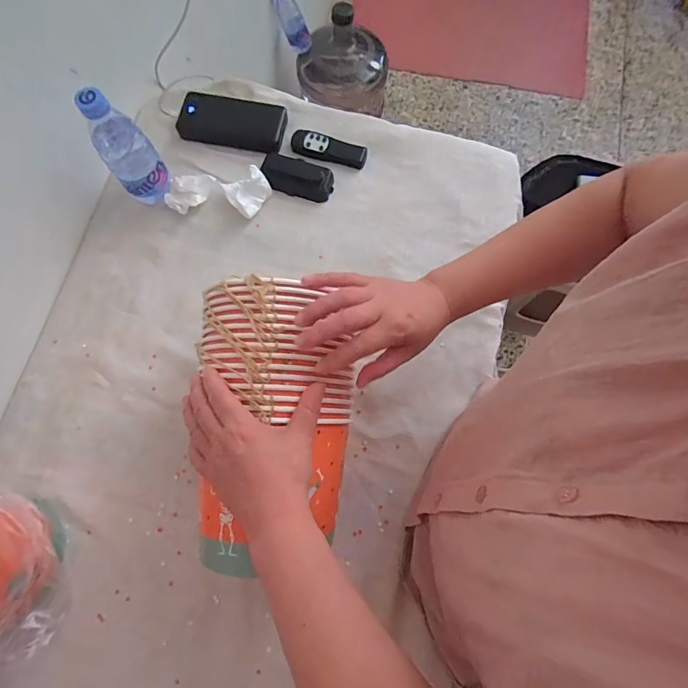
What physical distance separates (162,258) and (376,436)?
0.38 m

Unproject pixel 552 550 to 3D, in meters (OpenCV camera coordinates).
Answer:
(0.105, 0.104, 0.208)

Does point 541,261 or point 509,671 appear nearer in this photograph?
point 509,671

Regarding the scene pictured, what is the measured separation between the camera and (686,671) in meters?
0.15

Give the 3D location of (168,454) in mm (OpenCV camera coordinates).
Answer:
(-215, 135, 501)

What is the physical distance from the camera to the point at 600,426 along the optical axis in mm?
224

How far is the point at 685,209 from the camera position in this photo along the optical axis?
8.98 inches

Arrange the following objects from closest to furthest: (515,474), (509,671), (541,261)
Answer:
(509,671), (515,474), (541,261)

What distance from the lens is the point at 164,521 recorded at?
1.578ft

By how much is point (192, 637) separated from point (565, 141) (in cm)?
188.8

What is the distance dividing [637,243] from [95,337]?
1.944ft

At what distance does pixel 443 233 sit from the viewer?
0.59 m

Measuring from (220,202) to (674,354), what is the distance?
1.839 feet

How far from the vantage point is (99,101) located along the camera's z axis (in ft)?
1.53

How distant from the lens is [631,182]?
0.34 m

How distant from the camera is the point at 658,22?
1782 millimetres

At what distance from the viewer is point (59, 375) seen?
1.745ft

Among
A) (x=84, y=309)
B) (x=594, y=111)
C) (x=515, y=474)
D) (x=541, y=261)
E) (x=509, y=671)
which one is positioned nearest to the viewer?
(x=509, y=671)

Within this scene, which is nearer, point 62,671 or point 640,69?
point 62,671

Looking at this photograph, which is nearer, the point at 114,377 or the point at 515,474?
the point at 515,474

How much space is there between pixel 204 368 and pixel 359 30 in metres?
1.22

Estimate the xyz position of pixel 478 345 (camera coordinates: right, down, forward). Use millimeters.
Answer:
(178, 2, 550)

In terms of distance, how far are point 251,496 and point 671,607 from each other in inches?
9.80
